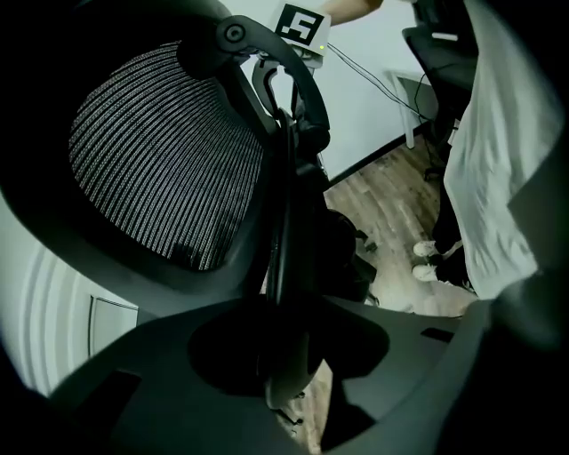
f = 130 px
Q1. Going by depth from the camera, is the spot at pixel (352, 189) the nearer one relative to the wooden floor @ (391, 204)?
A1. no

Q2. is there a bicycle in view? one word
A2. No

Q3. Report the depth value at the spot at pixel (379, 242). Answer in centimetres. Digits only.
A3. 83.2

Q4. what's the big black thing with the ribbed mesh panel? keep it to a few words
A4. An office chair

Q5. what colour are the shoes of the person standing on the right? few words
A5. White

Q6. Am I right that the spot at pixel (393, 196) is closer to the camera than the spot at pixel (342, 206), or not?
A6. yes

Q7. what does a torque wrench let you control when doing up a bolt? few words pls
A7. How tightly it's fastened

